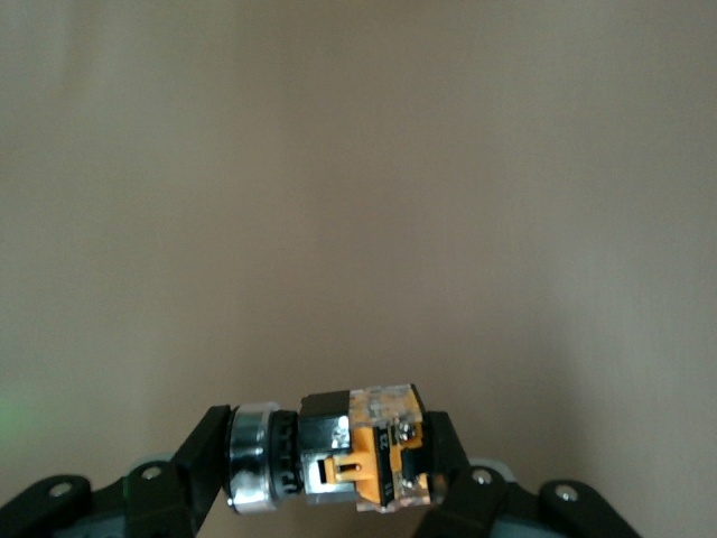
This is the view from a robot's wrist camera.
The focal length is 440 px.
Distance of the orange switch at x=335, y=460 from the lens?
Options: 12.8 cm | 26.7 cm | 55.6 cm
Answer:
12.8 cm
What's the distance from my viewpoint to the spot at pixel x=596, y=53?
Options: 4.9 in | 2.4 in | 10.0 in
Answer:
10.0 in
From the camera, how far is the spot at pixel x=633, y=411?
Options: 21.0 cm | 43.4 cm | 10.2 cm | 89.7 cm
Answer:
21.0 cm
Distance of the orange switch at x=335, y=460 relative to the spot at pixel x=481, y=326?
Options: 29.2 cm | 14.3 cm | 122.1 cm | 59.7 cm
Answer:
14.3 cm
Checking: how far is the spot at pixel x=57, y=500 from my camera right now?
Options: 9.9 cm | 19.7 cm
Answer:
9.9 cm
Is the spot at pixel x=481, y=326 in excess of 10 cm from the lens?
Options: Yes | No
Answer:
Yes
